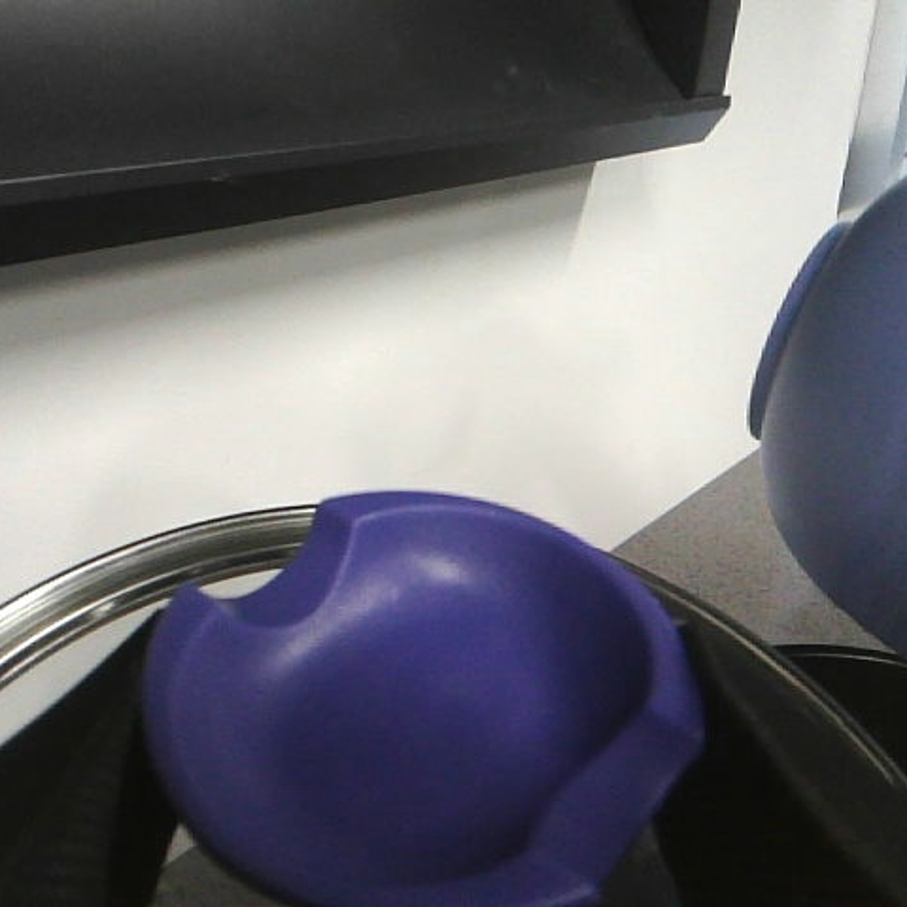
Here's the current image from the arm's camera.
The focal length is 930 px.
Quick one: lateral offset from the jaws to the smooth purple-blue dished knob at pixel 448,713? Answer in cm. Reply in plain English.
From here, 0.2 centimeters right.

